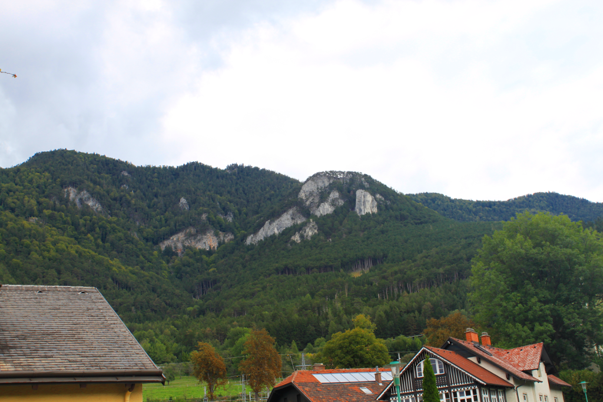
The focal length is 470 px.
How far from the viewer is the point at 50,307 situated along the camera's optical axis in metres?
13.0

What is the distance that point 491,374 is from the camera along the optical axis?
3322 cm

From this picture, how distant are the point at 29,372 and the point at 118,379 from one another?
192cm

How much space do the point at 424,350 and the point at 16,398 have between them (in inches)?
1059

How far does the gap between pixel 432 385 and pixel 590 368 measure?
30.0 meters

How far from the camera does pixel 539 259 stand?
46.3 metres

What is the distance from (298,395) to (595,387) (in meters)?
24.0

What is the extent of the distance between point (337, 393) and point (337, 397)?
69cm

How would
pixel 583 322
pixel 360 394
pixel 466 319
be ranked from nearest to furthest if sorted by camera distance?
pixel 360 394 → pixel 583 322 → pixel 466 319

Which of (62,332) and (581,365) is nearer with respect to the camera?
(62,332)

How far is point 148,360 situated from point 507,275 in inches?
1723

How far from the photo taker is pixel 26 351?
11195 millimetres

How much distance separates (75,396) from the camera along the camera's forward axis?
11164mm

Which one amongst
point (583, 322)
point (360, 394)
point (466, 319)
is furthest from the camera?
point (466, 319)

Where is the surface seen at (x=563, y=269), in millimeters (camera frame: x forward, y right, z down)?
(45812, 25371, 6663)

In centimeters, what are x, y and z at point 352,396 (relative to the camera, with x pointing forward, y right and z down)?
(3369, 362, 1390)

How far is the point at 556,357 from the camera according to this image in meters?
44.3

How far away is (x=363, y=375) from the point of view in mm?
39250

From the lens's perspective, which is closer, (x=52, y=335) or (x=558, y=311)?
(x=52, y=335)

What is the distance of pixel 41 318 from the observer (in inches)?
489

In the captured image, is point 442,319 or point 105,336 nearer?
point 105,336

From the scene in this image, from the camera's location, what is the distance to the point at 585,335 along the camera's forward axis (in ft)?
139

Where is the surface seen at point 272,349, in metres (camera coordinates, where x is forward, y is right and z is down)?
(62.50, -3.85, 19.58)
